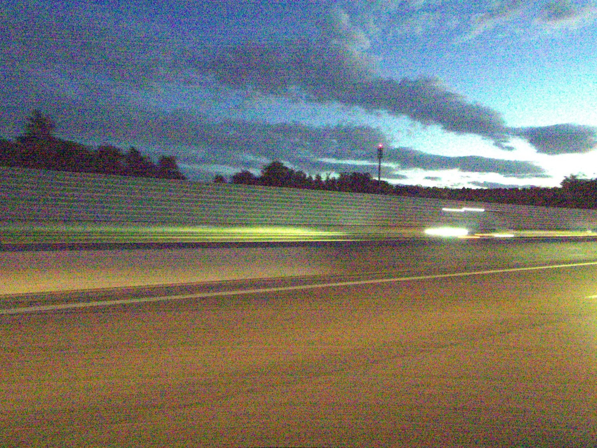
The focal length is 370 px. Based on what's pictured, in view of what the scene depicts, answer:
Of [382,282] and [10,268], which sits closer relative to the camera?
[10,268]

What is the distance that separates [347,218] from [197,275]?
1102 inches

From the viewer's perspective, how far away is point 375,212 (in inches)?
1477

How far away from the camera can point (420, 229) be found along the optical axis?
1604 inches

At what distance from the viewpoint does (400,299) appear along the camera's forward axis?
7.66 meters

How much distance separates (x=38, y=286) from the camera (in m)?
7.04

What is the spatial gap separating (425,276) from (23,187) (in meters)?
23.9

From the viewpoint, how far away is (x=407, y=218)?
39874 mm

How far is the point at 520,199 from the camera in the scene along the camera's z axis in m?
72.4

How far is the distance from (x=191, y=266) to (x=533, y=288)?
27.8ft

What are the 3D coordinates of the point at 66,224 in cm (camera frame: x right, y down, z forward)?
(-1506, 2, 2349)

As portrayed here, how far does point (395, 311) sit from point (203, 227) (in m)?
23.4

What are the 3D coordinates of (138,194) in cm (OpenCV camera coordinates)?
(-1138, -202, 2584)

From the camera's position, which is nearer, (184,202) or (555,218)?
(184,202)

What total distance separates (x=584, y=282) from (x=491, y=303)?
5.39 metres

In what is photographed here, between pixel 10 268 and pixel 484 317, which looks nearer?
pixel 484 317

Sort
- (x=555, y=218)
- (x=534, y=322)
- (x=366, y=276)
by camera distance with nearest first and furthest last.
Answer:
(x=534, y=322), (x=366, y=276), (x=555, y=218)

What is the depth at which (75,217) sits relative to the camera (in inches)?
942

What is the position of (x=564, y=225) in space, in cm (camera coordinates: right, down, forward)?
(4171, 28, 5852)

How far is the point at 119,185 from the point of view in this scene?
2516 cm

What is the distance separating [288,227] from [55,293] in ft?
82.6

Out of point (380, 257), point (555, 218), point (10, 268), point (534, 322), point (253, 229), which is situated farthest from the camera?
point (555, 218)

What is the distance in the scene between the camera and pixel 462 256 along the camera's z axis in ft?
45.8
